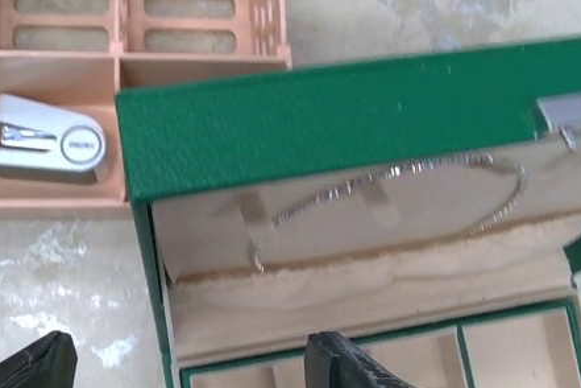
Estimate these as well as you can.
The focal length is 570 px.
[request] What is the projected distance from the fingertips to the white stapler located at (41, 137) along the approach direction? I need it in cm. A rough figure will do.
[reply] Around 16 centimetres to go.
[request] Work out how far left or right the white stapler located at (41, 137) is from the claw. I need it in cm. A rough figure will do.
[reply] My estimate is 9 centimetres to the left.
